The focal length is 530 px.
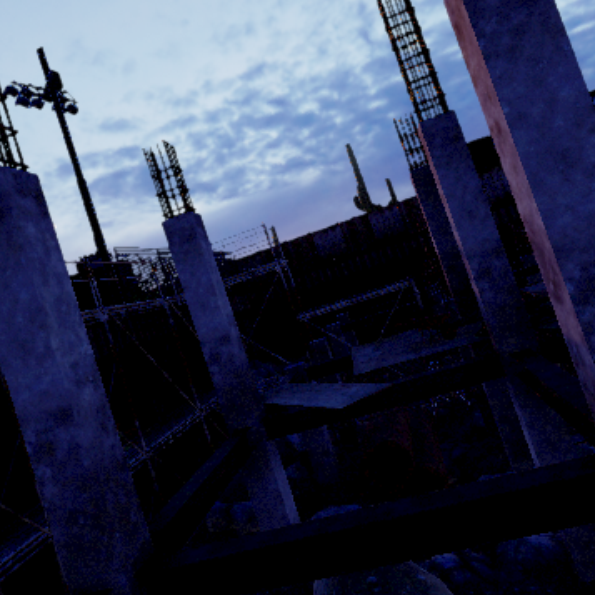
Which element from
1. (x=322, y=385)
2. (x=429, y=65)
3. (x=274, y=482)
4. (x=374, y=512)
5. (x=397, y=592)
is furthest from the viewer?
(x=322, y=385)

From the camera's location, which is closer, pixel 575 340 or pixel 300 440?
pixel 575 340

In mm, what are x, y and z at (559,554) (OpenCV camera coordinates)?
(4907, 4811, 10588)

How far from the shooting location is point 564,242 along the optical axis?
164 inches

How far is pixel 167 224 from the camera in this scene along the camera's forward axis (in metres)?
9.97

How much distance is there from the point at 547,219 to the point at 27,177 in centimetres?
492

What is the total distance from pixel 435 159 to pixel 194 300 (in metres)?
5.01

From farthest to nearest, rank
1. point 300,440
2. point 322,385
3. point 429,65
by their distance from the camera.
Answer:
point 300,440 → point 322,385 → point 429,65

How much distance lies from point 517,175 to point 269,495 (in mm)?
7611

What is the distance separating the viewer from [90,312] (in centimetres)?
1392

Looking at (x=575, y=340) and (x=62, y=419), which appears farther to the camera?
(x=62, y=419)

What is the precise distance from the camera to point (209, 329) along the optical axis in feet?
32.7

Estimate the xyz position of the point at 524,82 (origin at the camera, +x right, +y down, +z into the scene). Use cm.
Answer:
(174, -167, 413)

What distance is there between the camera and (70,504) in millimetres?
5061

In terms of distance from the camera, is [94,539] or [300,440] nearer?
[94,539]

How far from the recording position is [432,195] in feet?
45.7

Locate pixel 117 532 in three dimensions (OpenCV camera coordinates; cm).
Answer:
(-172, 222, 511)

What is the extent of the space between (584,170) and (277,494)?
7.83 metres

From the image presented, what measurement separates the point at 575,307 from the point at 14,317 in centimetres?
493

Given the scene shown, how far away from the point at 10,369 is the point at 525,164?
4947 millimetres

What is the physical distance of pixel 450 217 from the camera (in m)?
9.28

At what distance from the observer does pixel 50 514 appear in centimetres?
511

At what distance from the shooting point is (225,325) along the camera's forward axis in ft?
32.5
